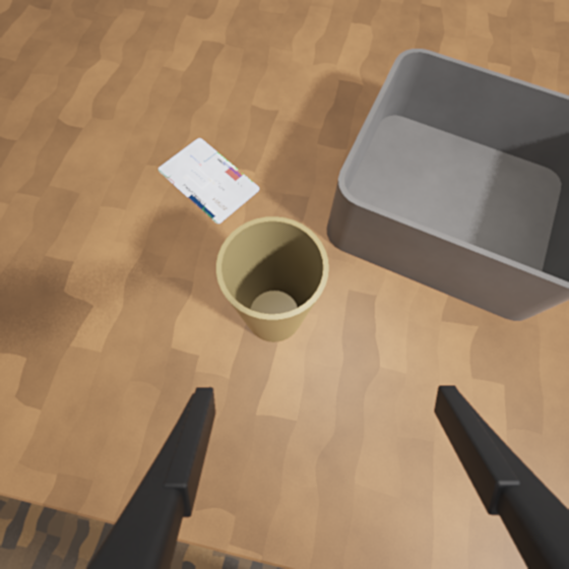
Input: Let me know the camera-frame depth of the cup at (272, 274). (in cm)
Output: about 29.2 cm
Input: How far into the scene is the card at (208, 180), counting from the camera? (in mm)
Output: about 360 mm
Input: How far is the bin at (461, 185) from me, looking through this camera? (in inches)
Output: about 14.2 in
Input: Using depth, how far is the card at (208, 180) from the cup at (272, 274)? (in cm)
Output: about 13.0 cm
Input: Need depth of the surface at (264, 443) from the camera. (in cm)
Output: about 27.9 cm
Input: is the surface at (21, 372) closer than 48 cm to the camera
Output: yes
